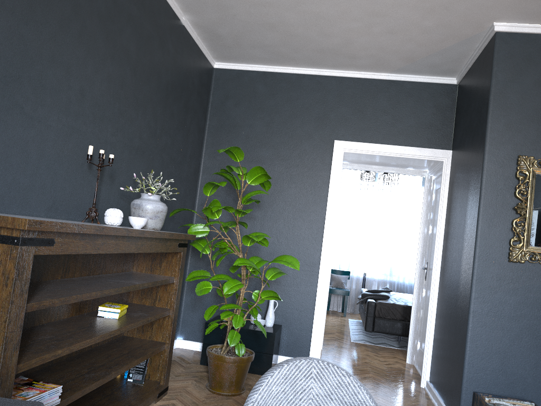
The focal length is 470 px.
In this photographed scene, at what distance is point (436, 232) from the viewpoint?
4.52 meters

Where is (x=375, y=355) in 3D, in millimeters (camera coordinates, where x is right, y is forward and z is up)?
(1243, 5554, -1718)

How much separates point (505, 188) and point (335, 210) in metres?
1.67

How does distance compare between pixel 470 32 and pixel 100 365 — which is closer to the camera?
pixel 100 365

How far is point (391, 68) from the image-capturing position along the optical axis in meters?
4.56

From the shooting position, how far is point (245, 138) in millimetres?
4889

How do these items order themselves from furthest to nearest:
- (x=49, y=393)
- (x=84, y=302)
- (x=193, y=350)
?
(x=193, y=350), (x=84, y=302), (x=49, y=393)

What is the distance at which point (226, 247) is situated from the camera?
3.74 m

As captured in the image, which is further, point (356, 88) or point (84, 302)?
point (356, 88)

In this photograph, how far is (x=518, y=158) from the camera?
11.0ft

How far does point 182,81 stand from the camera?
4.16 metres

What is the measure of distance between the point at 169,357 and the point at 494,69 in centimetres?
318

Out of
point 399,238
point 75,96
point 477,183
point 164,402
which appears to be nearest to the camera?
point 75,96

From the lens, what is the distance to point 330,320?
7843mm

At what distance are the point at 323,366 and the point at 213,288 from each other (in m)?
3.31

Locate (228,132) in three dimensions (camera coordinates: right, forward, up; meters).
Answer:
(-0.44, 4.92, 0.82)

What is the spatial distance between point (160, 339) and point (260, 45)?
2.77 m

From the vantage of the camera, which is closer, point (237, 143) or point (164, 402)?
point (164, 402)

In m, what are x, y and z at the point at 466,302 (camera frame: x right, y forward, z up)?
(1.45, 3.46, -0.68)

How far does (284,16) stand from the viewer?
12.4 feet

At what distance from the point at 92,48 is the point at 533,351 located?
350 cm

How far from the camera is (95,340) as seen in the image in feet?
7.67

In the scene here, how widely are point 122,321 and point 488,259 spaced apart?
2542mm
